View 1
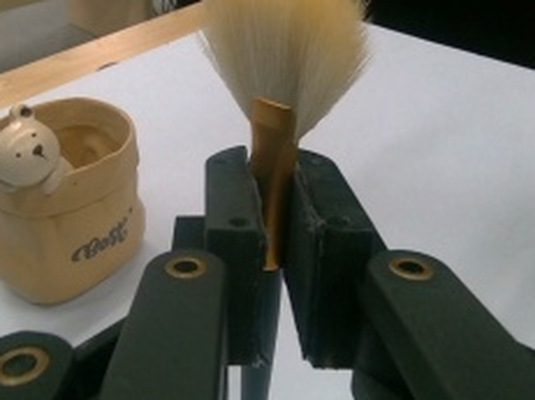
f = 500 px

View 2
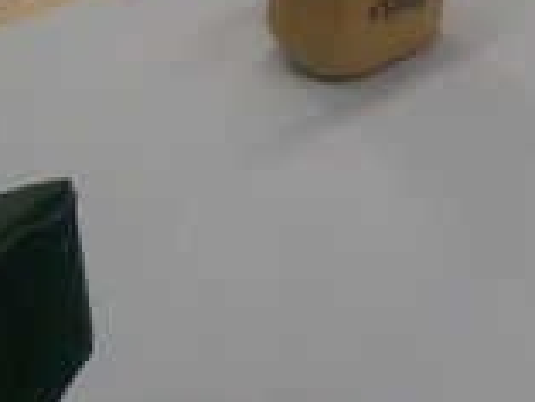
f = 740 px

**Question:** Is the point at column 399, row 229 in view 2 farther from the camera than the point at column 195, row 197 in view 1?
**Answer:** no

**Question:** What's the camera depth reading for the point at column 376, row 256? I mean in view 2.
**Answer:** 25.1 cm

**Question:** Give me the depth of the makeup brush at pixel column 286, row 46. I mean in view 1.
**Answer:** 9.3 cm

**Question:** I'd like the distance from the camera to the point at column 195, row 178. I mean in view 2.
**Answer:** 30.3 cm

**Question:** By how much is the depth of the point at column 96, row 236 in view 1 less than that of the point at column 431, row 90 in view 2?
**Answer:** 8.8 cm

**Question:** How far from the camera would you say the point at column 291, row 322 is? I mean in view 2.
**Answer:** 23.6 cm

